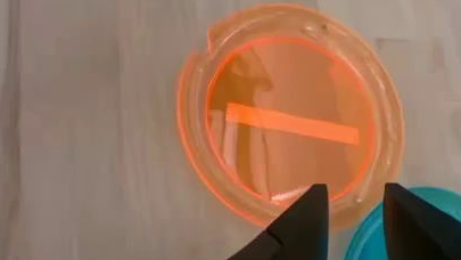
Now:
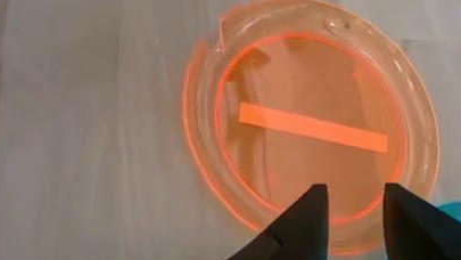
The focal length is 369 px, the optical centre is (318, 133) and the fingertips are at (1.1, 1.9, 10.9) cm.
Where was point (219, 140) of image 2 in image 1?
[210, 139]
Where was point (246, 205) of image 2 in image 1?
[236, 196]
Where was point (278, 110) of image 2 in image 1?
[260, 108]
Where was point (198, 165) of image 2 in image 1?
[193, 162]
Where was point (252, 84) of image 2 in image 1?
[237, 86]
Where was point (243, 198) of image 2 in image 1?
[232, 190]
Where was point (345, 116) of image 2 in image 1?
[320, 112]
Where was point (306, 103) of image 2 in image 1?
[285, 101]
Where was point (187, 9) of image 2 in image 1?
[178, 20]
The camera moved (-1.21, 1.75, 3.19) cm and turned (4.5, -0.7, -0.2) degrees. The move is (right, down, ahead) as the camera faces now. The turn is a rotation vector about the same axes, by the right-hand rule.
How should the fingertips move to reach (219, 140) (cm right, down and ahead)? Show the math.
Match in image 1: (210, 139)
Lens distortion: small
With the camera's turn undone = (210, 139) rotated by (-4.5, 0.7, 0.2) degrees = (214, 168)
Parallax in y = 168 - 140 = 28 px
Pixels from centre = 168 - 133 = 35 px
Depth = (focal length * move down - pixels from centre * move ahead) / parallax = (369 * 1.75 - 35 * 3.19) / 28 = (645.75 - 111.65) / 28 = 534.1 / 28 = 19.1 cm
Right of the camera = (x - centre x) * depth / focal length = (219 - 318) * 19.1 / 369 = -5.1 cm
Down from the camera = (y - centre y) * depth / focal length = (140 - 133) * 19.1 / 369 = 0.4 cm
Offset = (right, down, depth) - fingertips = (-5.1, 0.4, 19.1) - (1.1, 1.9, 10.9) = (-6.2, -1.5, 8.2) cm
Would the fingertips close on that exact spot? no
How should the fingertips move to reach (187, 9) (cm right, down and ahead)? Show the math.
Match in image 1: (178, 20)
Lens distortion: small
With the camera's turn undone = (178, 20) rotated by (-4.5, 0.7, 0.2) degrees = (186, 51)
Parallax in y = 51 - 9 = 42 px
Pixels from centre = 51 - 133 = -82 px
Depth = (focal length * move down - pixels from centre * move ahead) / parallax = (369 * 1.75 - (-82) * 3.19) / 42 = (645.75 - (-261.58)) / 42 = 907.33 / 42 = 21.6 cm
Right of the camera = (x - centre x) * depth / focal length = (187 - 318) * 21.6 / 369 = -7.7 cm
Down from the camera = (y - centre y) * depth / focal length = (9 - 133) * 21.6 / 369 = -7.3 cm
Offset = (right, down, depth) - fingertips = (-7.7, -7.3, 21.6) - (1.1, 1.9, 10.9) = (-8.8, -9.2, 10.7) cm
Would the fingertips close on that exact spot? no
